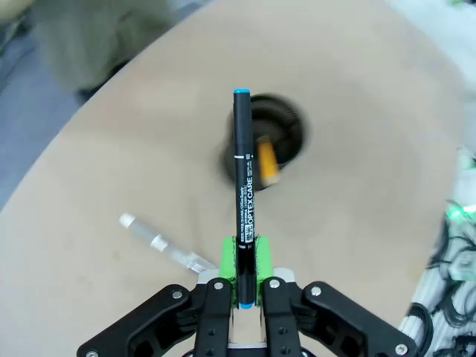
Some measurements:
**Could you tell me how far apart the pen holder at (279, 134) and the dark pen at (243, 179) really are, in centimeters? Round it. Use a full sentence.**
The vector from the pen holder at (279, 134) to the dark pen at (243, 179) has a length of 16 centimeters.

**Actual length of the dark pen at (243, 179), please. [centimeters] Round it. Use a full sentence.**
The maximum extent of the dark pen at (243, 179) is roughly 12 centimeters.

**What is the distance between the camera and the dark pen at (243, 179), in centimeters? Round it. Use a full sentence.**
The distance between the lens and the dark pen at (243, 179) is 14 centimeters.

